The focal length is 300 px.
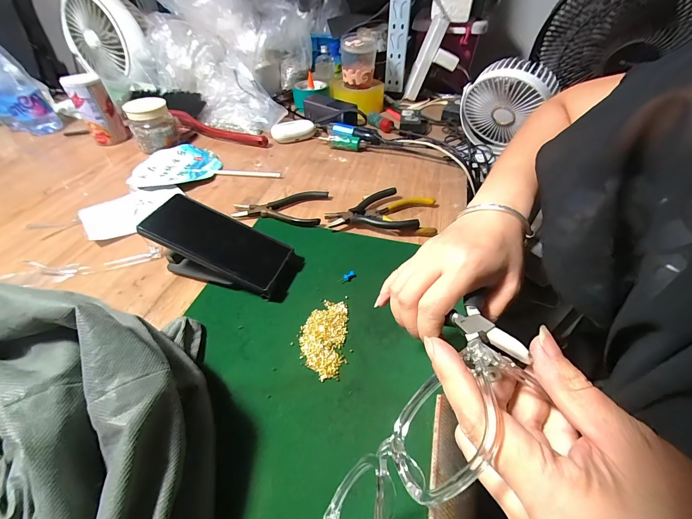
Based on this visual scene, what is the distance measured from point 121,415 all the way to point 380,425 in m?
0.188

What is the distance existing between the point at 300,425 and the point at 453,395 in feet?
0.588

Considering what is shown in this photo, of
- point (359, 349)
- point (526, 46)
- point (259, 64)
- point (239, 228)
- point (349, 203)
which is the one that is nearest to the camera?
point (359, 349)

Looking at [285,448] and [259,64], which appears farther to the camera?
[259,64]

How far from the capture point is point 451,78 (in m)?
0.787

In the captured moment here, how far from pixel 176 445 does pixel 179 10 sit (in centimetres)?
97.3

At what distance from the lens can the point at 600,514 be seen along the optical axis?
9.9 centimetres

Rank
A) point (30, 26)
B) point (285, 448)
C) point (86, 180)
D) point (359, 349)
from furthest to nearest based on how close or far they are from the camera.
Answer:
1. point (30, 26)
2. point (86, 180)
3. point (359, 349)
4. point (285, 448)

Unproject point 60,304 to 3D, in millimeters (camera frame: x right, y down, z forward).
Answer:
(-191, 30, 203)

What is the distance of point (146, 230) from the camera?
1.103 ft

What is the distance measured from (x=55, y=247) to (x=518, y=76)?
0.713m

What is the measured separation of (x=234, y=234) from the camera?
1.209ft

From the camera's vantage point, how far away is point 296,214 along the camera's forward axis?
0.466 m

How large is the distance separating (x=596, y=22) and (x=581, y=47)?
44 mm

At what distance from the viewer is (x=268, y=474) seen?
23.6 centimetres

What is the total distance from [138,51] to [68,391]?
854 millimetres

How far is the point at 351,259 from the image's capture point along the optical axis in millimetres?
398

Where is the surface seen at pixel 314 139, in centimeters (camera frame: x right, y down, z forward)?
(-6.6, -25.3, 63.9)

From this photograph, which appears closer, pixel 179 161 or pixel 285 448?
pixel 285 448

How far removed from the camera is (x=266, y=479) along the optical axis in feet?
0.766

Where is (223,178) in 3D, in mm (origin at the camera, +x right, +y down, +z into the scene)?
(-219, -146, 543)

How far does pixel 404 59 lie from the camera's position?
76.1 centimetres

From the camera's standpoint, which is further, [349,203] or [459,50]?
[459,50]
